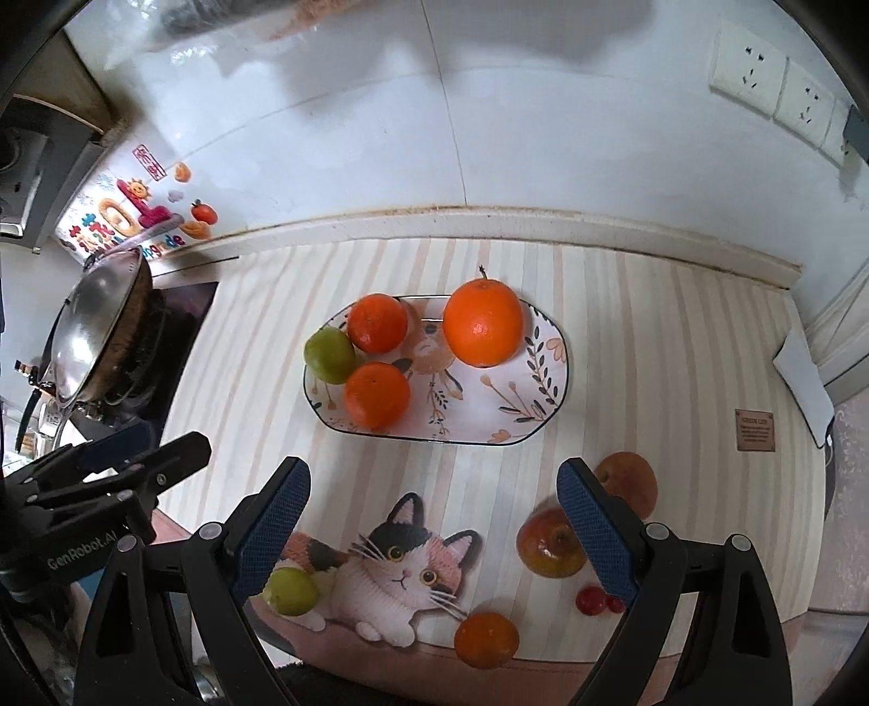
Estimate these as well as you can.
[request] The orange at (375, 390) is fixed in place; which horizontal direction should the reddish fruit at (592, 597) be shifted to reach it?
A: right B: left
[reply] B
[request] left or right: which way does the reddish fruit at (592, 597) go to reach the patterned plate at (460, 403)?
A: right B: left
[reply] B
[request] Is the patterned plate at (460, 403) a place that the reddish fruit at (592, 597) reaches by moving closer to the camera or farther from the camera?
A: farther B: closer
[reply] A
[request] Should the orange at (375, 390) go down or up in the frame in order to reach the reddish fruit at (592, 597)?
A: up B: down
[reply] B
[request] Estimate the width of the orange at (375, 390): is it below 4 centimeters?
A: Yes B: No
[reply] B
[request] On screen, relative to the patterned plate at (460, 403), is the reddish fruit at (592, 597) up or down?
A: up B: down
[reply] B
